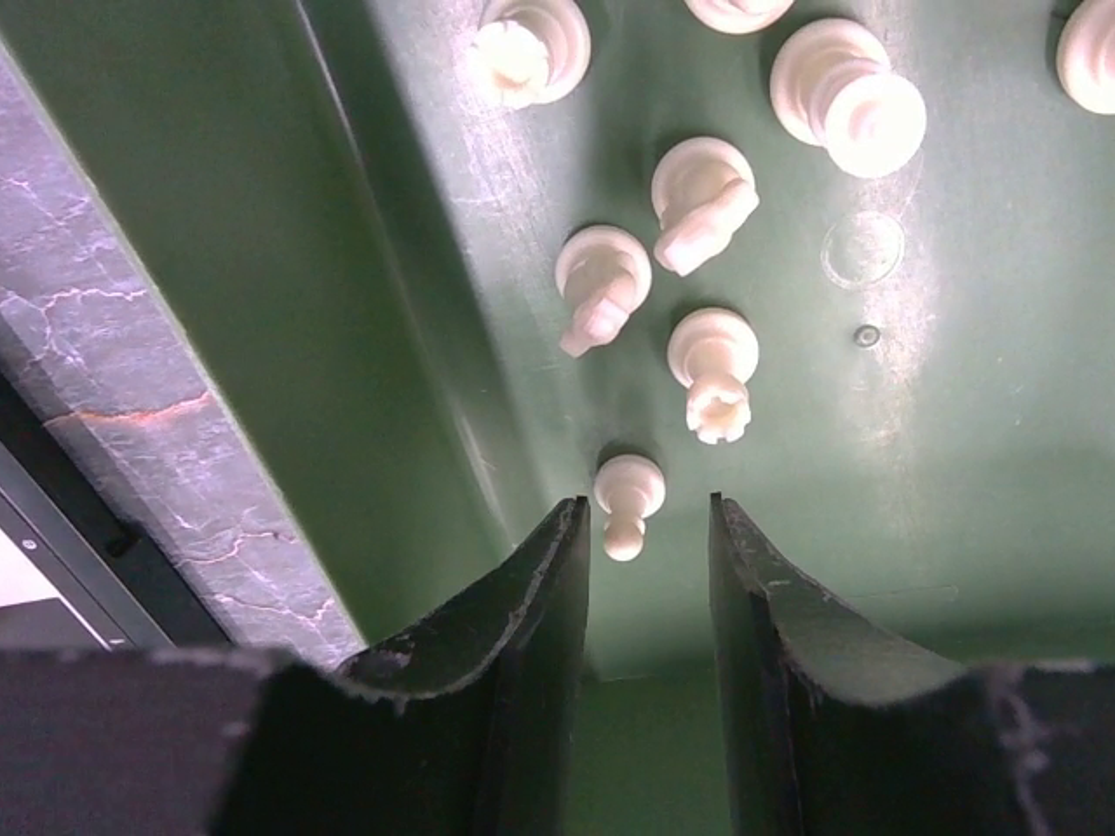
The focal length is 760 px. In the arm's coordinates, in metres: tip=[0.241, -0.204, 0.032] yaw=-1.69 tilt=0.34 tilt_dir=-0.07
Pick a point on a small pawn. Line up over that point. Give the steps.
Small pawn: pixel (631, 479)
Where the gripper would land: (649, 463)
Gap right in the image ≈ -0.004 m
Gap up in the image ≈ -0.002 m
Image right, in the arm's axes = (cos(yaw), sin(yaw)) = (cos(-1.69), sin(-1.69)) = (-0.119, -0.993)
Image up, in the arm's axes = (-sin(yaw), cos(yaw)) = (0.993, -0.119)
Move = gap right · image right + gap up · image up = -0.004 · (-0.119, -0.993) + (-0.002) · (0.993, -0.119) = (-0.002, 0.004) m
Goal = tip + move = (0.241, -0.204) + (-0.002, 0.004) = (0.239, -0.200) m
Distance to move = √((-0.002)² + 0.004²) = 0.004 m
Already lined up (within 0.02 m)? 0.004 < 0.02, so yes
